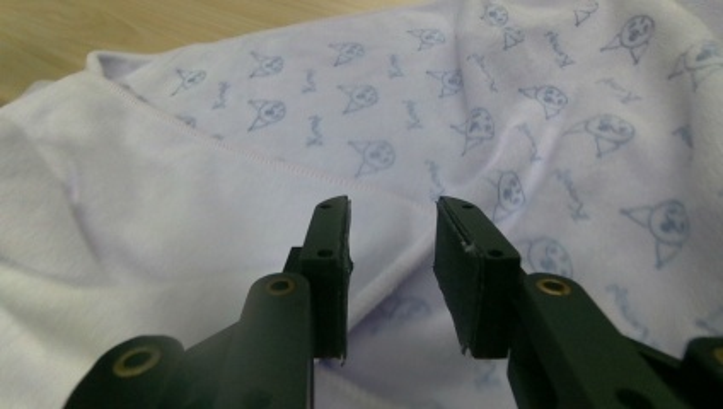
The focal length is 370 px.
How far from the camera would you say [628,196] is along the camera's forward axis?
0.163 meters

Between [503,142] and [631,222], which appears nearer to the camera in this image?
[631,222]

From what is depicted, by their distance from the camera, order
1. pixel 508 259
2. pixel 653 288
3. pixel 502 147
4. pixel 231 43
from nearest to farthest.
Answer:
pixel 508 259 < pixel 653 288 < pixel 502 147 < pixel 231 43

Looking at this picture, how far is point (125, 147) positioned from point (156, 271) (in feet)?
0.326

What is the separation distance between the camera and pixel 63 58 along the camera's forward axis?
0.327 m

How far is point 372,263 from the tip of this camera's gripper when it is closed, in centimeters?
6.4

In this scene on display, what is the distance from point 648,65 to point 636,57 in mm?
11

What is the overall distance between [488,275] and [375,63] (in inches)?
8.72

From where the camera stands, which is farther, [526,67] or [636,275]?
[526,67]

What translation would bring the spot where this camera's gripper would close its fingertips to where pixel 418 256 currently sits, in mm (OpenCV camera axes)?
(17, 17, 55)

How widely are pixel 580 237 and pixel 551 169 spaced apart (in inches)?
1.53

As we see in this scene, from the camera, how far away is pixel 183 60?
0.291 m

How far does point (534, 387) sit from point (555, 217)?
0.126 m

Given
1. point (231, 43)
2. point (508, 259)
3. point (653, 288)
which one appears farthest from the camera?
point (231, 43)

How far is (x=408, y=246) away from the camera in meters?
0.175

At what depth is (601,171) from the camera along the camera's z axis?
0.173 meters

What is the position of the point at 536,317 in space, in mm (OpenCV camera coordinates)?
(29, 19, 62)

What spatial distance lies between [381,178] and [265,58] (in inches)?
5.91

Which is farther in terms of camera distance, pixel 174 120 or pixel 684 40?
pixel 174 120

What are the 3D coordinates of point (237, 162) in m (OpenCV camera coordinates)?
(-0.073, -0.025, 0.220)

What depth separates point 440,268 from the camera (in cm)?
10.1

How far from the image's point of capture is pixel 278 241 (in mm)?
189

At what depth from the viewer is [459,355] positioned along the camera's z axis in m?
0.144

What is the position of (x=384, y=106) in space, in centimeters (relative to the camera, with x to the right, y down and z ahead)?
(1.5, -6.2, 23.7)

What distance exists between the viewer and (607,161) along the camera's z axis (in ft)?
0.572

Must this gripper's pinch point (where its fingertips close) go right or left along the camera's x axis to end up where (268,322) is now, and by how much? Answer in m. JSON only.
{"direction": "left", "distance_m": 0.024}

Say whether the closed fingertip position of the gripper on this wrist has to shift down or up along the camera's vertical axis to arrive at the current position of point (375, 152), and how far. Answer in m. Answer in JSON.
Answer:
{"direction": "up", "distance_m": 0.037}
